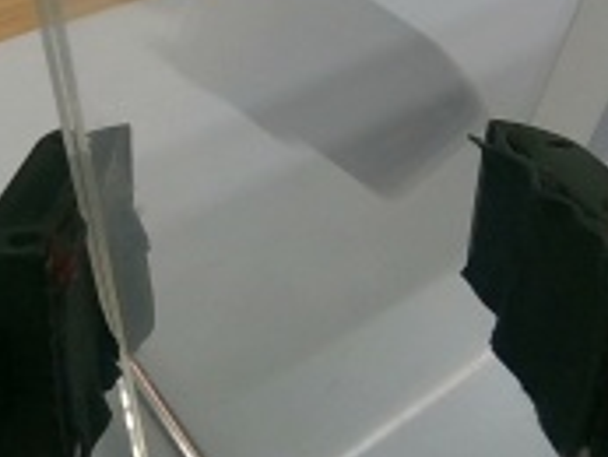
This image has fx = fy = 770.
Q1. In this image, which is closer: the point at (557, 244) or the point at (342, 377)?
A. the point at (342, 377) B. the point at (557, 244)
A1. B

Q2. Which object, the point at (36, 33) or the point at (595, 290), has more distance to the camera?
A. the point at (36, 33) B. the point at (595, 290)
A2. A

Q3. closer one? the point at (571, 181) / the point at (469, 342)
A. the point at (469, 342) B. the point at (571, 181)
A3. B

